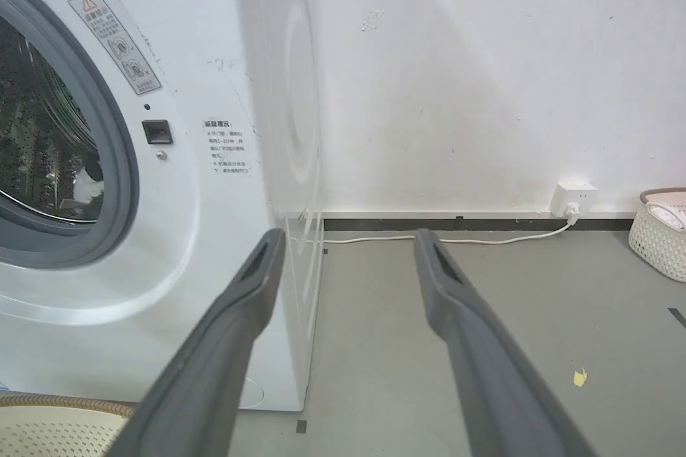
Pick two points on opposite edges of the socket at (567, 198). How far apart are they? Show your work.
Real size ≈ 10.9 cm
Edge pixels: (553, 193), (590, 206)
Apparent size = √((590 − 553)² + (206 − 193)²) = 39 px
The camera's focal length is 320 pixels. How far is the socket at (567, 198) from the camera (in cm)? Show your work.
Depth = focal length × real size / apparent size = 320 × 10.9 / 39 = 89.4 cm
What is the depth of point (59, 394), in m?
0.527
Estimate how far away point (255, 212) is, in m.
0.305
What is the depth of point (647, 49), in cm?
68.6
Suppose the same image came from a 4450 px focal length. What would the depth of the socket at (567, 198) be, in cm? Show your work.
Depth = focal length × real size / apparent size = 4450 × 10.9 / 39 = 1243.7 cm
